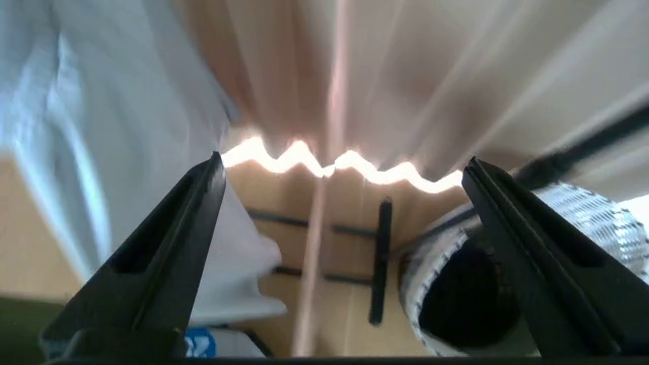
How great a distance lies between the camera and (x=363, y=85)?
731mm

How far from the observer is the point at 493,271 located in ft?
3.338

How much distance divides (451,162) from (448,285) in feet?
1.265

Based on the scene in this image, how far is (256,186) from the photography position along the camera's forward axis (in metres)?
1.105

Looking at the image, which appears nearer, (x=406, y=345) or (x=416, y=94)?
(x=416, y=94)

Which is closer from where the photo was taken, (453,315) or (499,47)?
(499,47)

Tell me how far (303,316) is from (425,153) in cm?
62.0

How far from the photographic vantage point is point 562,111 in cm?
74.5

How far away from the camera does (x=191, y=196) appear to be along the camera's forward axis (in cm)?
12.8

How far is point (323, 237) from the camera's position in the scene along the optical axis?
41.90 inches

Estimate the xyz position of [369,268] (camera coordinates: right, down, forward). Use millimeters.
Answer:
(147, 262, 1052)

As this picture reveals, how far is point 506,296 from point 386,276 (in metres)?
0.353

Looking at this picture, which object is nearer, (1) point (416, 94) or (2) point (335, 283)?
(1) point (416, 94)

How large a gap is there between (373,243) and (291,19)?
727 millimetres

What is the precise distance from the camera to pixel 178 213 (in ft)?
0.394

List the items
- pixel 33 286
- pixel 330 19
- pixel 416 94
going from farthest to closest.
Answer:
pixel 33 286
pixel 416 94
pixel 330 19

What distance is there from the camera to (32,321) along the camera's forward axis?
94.6 centimetres

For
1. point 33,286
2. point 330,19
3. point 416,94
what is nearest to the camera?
point 330,19

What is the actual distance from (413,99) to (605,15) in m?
0.351

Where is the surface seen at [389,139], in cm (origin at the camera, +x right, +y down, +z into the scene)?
(19.3, -13.5, 95.6)

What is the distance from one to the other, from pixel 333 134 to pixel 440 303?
1.974 ft

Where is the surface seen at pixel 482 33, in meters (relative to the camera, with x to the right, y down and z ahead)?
(0.273, -0.262, 0.561)

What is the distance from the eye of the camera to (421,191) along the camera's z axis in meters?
1.141
